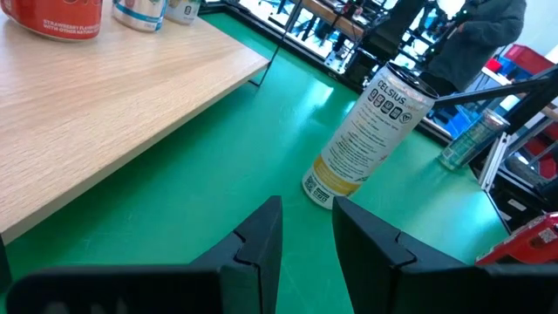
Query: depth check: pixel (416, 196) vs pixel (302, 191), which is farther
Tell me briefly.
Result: Farther: pixel (416, 196)
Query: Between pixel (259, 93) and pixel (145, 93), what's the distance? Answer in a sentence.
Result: I get 255 mm.
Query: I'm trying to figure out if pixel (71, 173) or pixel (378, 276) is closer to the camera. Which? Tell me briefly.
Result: Should be pixel (378, 276).
